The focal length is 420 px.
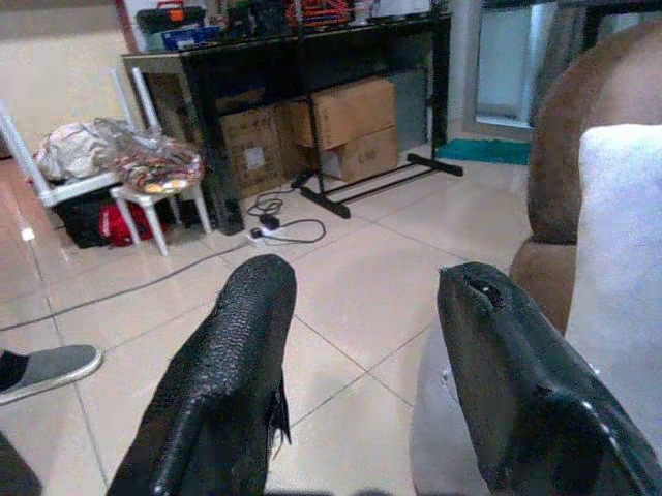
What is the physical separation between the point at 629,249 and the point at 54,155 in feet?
6.160

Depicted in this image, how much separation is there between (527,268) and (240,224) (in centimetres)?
125.2

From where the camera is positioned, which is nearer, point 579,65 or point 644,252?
point 644,252

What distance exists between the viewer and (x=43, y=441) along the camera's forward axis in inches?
36.70

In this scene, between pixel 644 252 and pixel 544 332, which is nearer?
pixel 544 332

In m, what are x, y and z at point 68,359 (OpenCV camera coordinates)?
(-0.698, 0.287, 1.086)

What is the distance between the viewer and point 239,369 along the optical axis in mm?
62

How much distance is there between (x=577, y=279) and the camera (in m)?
0.388

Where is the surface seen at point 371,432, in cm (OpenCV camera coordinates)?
(7.1, 38.0, 87.0)

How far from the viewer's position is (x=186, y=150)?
151.9cm

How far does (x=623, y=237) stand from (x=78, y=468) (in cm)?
104.1

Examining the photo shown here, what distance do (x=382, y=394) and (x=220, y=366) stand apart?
3.109ft

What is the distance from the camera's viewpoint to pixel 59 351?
109.9cm

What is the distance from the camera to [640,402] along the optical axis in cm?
34.2

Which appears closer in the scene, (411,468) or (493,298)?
(493,298)

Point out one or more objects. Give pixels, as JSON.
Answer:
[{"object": "black table", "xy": [309, 26]}]

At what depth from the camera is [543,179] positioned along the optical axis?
67.6 centimetres

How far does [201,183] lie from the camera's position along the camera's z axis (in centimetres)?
165.3
